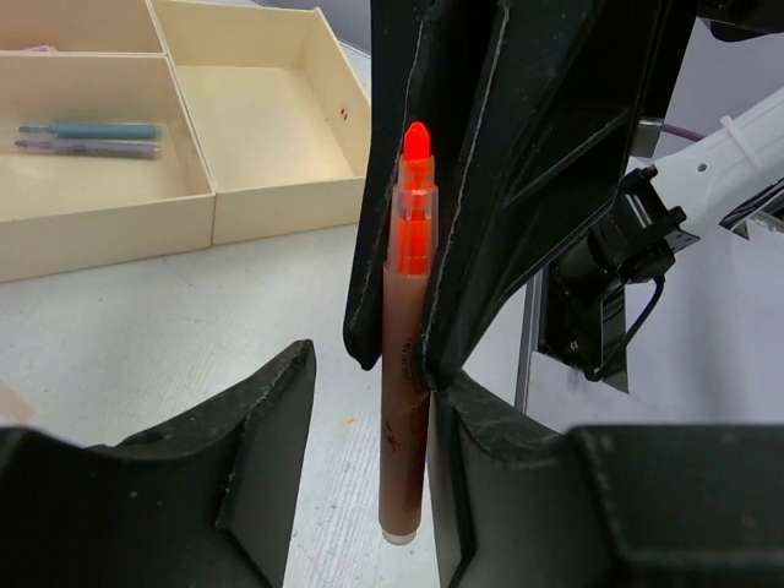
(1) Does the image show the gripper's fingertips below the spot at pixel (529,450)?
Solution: No.
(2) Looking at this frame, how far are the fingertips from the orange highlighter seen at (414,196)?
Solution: About 7 centimeters.
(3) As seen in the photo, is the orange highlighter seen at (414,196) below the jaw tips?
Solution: No.
